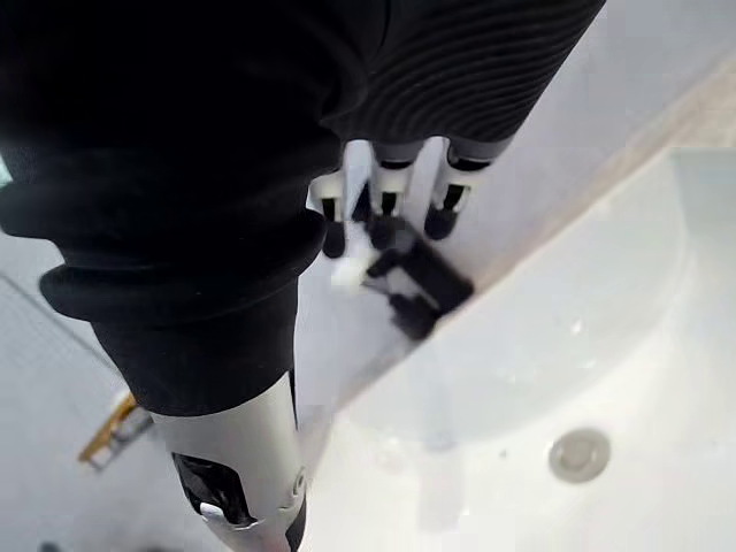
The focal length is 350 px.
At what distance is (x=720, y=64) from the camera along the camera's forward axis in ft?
1.06

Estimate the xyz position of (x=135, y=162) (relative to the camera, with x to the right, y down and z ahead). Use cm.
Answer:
(-2.7, -1.6, 4.2)

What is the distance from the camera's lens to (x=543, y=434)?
0.35m

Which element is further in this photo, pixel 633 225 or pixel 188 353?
pixel 633 225

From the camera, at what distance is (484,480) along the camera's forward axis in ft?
1.19

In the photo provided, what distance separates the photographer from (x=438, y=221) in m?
0.17

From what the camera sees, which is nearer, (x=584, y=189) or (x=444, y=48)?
(x=444, y=48)

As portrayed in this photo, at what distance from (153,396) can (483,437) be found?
0.41 metres

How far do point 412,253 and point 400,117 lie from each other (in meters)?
0.39

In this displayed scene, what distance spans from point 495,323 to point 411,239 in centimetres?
15.5

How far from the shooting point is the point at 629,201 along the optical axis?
0.30 m

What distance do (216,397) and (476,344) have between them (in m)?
0.36

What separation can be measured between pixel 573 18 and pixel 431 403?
40.9cm

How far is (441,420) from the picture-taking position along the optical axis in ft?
1.38

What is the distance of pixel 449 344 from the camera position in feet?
1.32

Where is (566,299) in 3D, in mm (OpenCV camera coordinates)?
(202, 7, 339)

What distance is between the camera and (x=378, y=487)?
0.41 m

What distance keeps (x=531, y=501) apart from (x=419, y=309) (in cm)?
22.7

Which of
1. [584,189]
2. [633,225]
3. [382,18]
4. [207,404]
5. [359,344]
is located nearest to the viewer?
[382,18]

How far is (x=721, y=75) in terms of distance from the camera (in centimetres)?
30.0

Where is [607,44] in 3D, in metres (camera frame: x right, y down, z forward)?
(0.258, -0.257, 0.355)

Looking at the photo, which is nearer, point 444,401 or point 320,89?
point 320,89

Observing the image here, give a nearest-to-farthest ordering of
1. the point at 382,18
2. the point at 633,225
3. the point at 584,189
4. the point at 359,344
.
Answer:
the point at 382,18 → the point at 633,225 → the point at 584,189 → the point at 359,344
